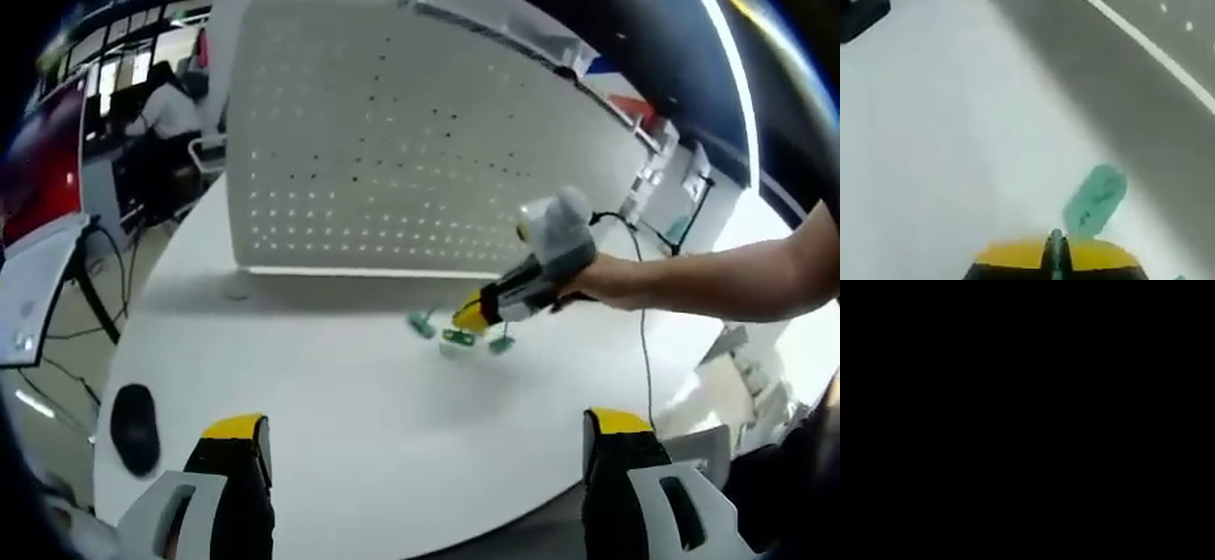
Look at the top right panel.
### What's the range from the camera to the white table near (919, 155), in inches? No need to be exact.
9

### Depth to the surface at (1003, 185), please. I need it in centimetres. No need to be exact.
20

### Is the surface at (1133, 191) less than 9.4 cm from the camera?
Nope.

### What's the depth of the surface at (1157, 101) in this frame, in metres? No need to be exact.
0.20

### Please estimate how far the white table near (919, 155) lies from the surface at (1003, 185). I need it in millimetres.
73

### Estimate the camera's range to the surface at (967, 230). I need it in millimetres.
185

